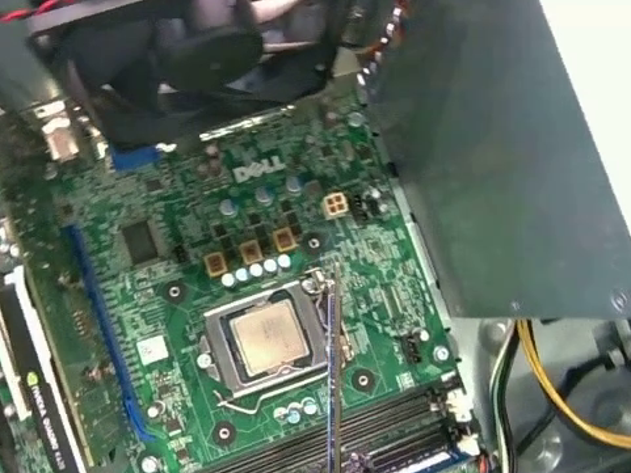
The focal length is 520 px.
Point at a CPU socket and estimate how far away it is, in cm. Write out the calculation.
Pixel: (265, 337)
Opposite edges: (213, 358), (320, 324)
Apparent size = sqrt((320 - 213)^2 + (358 - 324)^2) = 112 px
Physical size: about 5.6 cm
Distance from the camera = focal length * physical size / apparent size = 520 * 5.6 / 112 = 26.0 cm
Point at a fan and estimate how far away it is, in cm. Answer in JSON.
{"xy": [168, 55], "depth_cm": 16.1}
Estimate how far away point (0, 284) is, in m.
0.189
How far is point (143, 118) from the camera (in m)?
0.201
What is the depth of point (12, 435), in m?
0.248
